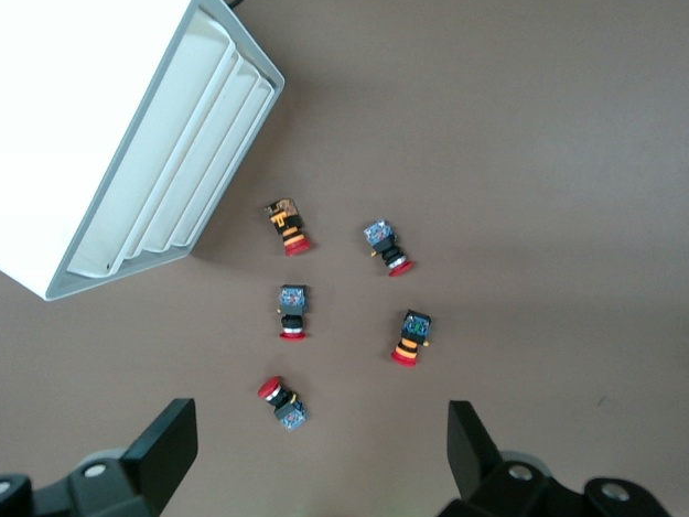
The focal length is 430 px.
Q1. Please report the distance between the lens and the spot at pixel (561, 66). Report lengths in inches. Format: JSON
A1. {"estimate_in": 22.1}

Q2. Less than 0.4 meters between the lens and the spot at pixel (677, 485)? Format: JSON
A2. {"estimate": false}

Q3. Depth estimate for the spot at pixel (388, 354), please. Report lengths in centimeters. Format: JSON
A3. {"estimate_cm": 63.5}

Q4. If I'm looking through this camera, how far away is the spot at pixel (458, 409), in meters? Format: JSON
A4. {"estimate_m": 0.140}

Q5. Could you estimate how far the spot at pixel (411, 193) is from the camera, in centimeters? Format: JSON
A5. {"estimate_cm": 59.9}

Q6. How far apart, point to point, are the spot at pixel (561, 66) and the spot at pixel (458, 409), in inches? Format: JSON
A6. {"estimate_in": 22.7}

